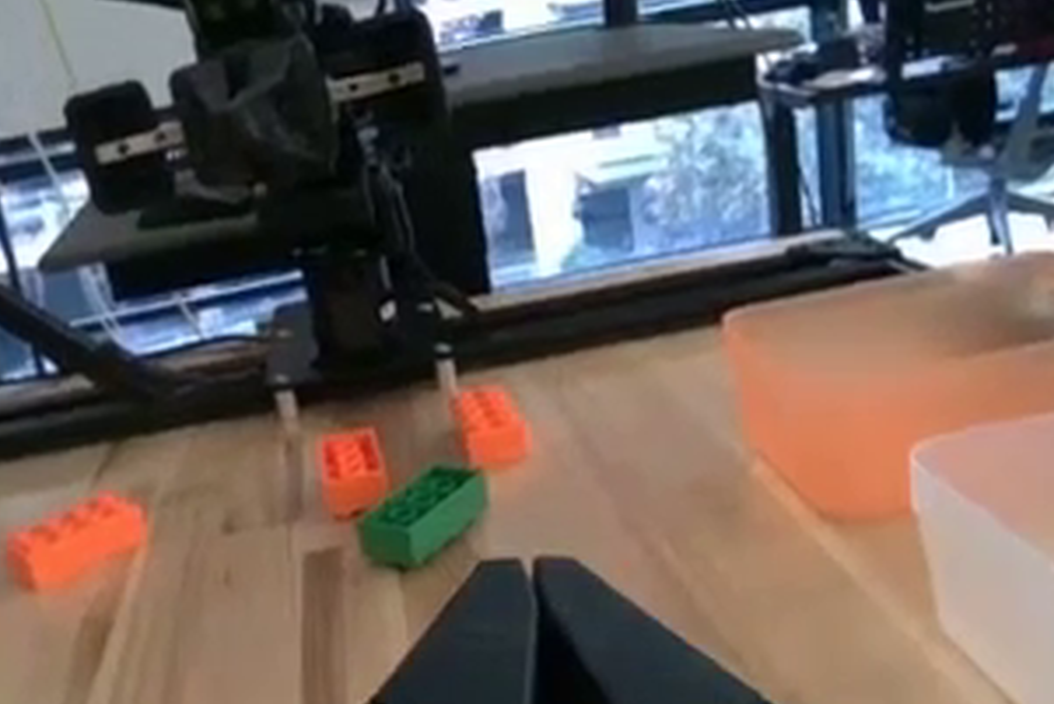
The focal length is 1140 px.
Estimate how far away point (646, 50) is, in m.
1.14
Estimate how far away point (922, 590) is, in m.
0.43
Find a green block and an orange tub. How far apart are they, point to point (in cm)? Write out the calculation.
Green block: at (432, 509), depth: about 52.3 cm
Orange tub: at (838, 401), depth: about 47.0 cm
Gap across the image: about 17.6 cm
Depth gap = 52.3 - 47.0 = 5.3 cm
Total distance = sqrt(gap across the image^2 + depth gap^2) = sqrt(17.6^2 + 5.3^2) = 18.4 cm
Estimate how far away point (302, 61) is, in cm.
54.9
